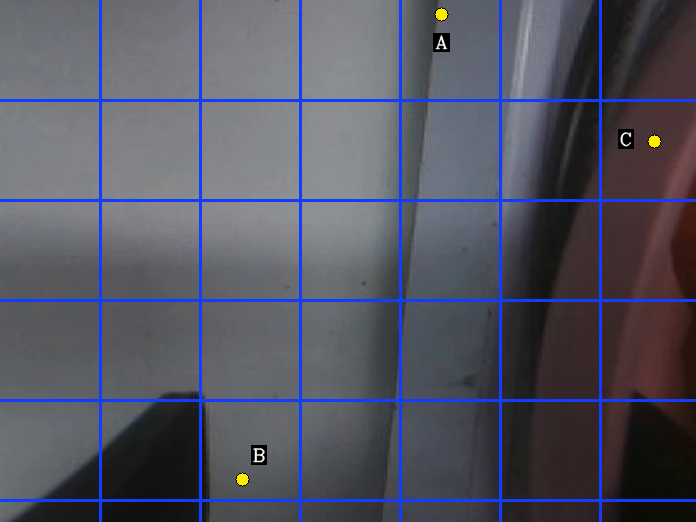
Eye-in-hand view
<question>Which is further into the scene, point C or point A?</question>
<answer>point A</answer>
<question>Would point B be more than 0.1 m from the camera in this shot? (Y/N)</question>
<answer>Y.</answer>
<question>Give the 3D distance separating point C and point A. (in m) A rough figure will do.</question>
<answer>0.07</answer>
